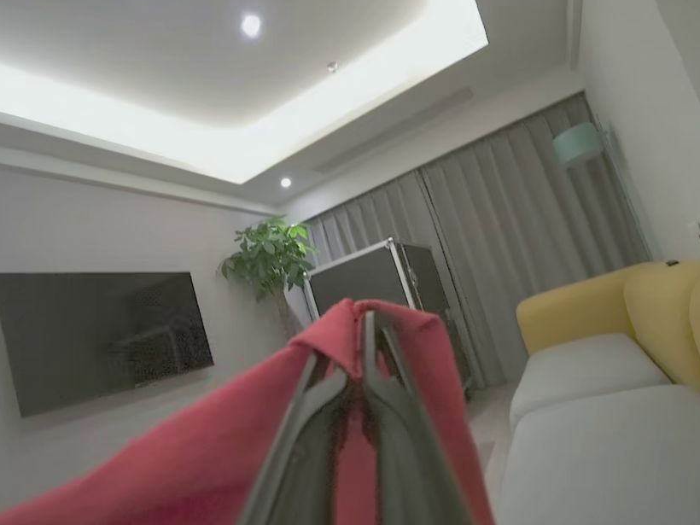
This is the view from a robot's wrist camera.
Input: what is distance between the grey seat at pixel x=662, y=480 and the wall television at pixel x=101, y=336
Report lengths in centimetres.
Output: 253.2cm.
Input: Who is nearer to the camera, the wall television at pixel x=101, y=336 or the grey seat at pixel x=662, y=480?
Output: The grey seat.
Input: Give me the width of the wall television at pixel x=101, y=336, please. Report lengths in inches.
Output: 27.4in.
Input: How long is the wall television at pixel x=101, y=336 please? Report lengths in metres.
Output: 1.177m.
